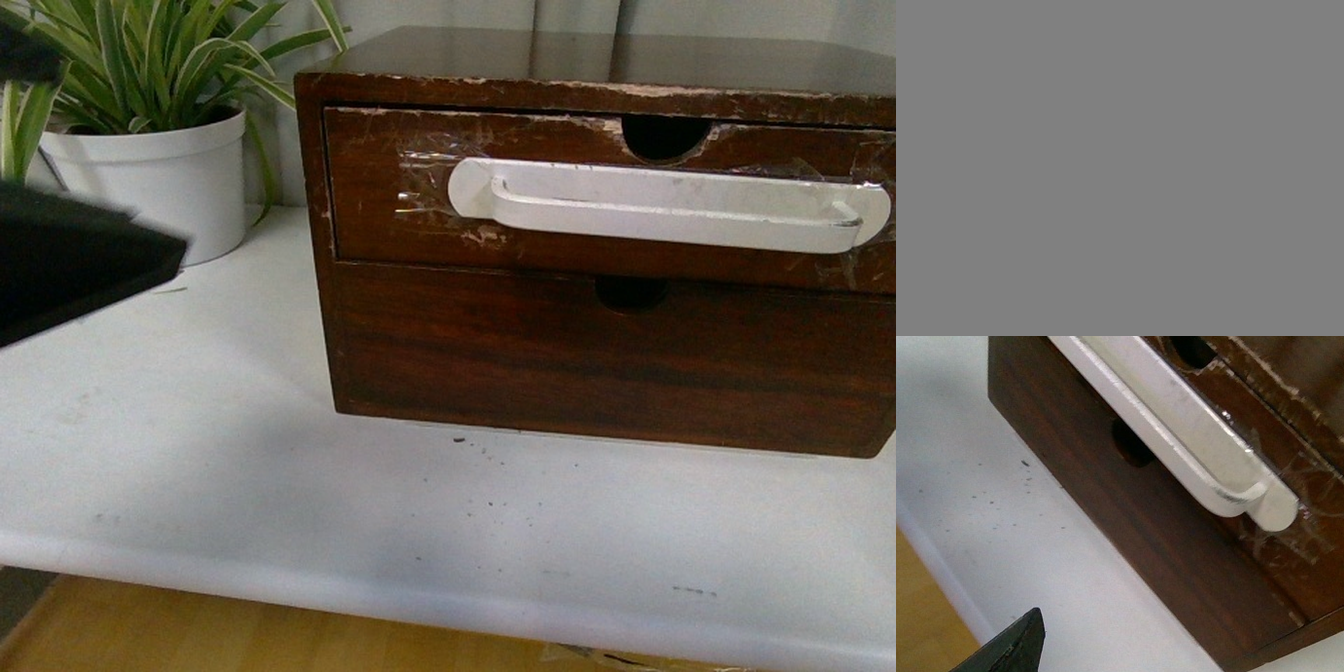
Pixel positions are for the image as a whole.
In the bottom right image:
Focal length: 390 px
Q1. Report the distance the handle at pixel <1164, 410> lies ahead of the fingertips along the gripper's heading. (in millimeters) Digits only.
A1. 152

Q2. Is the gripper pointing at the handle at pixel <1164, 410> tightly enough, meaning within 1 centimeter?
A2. nope

